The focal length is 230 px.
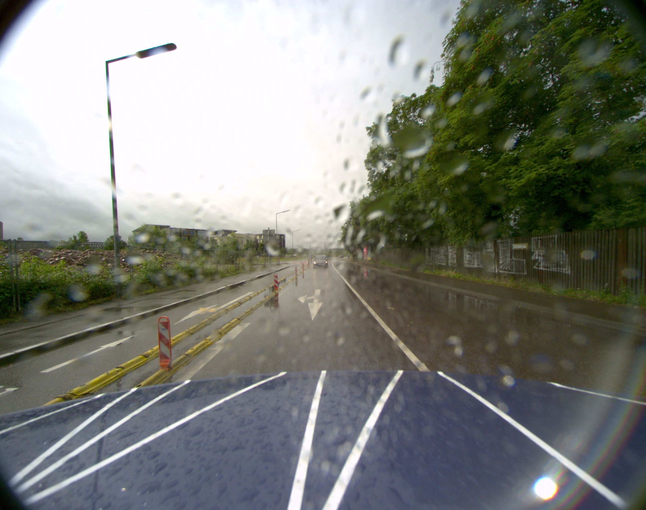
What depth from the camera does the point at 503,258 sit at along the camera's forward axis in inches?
392

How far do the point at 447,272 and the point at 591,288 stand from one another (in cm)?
758

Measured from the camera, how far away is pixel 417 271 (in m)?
17.4

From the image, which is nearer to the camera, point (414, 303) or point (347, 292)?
point (414, 303)

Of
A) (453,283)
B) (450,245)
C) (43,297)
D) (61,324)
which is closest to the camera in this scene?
(61,324)

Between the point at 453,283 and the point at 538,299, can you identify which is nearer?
the point at 538,299

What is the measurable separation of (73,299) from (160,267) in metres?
4.15

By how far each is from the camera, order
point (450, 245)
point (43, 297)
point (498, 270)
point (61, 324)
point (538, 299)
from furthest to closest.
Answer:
point (450, 245) > point (498, 270) > point (538, 299) > point (43, 297) > point (61, 324)

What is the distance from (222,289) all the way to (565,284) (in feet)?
45.2

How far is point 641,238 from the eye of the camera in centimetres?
589

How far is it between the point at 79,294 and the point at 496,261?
1601cm

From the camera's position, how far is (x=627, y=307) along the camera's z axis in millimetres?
5807

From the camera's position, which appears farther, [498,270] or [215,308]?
[498,270]

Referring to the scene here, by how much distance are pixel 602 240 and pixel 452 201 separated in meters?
4.22

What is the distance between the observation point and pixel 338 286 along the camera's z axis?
12126 mm

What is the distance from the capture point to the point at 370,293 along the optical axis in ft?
32.3

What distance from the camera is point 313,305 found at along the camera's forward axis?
25.2ft

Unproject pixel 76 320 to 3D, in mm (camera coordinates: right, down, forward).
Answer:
(-6722, 1708, 6161)

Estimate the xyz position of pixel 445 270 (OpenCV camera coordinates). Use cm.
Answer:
(790, 82, 1478)

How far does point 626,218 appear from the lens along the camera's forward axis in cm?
2580

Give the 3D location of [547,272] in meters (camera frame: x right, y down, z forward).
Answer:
(8.05, 0.52, 8.19)

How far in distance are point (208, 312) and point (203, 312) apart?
16 centimetres

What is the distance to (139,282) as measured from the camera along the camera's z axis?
32.4ft
